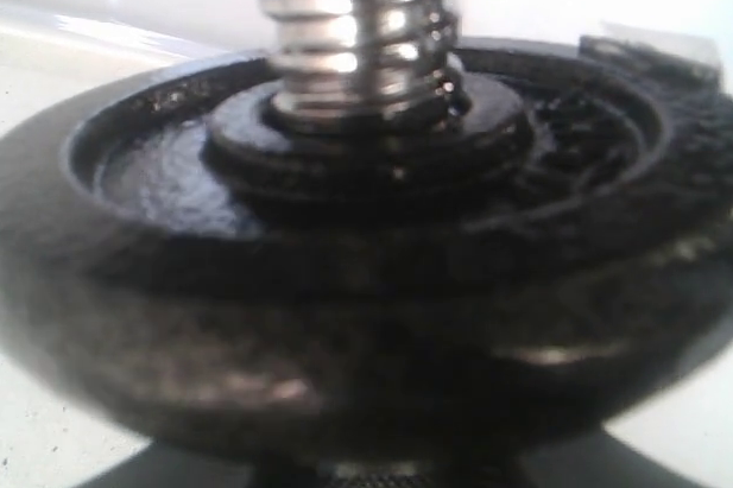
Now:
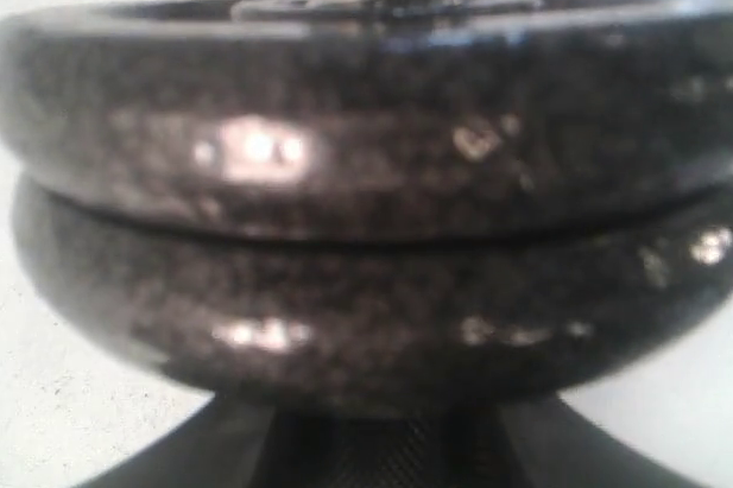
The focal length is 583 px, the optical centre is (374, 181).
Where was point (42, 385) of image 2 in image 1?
out of view
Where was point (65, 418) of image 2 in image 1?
out of view
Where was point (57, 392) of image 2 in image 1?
out of view
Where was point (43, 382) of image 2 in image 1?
out of view
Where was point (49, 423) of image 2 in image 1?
out of view
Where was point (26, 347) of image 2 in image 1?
out of view
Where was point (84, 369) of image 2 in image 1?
out of view
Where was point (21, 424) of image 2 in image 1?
out of view
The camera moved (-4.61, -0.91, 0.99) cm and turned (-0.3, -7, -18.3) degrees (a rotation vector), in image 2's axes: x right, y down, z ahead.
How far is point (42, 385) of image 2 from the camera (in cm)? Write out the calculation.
In image 1: out of view, so can't triangulate
Estimated depth ≈ 20.2 cm
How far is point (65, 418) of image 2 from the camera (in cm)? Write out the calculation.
In image 1: out of view, so can't triangulate
Estimated depth ≈ 19.9 cm
